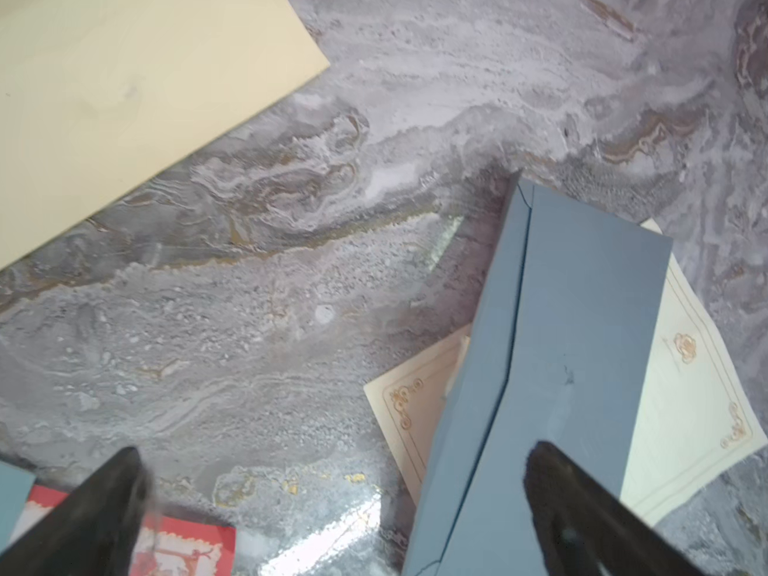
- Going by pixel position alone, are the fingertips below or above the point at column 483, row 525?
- Above
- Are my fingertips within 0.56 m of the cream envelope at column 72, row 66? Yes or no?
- Yes
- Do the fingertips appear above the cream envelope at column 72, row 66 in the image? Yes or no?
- No
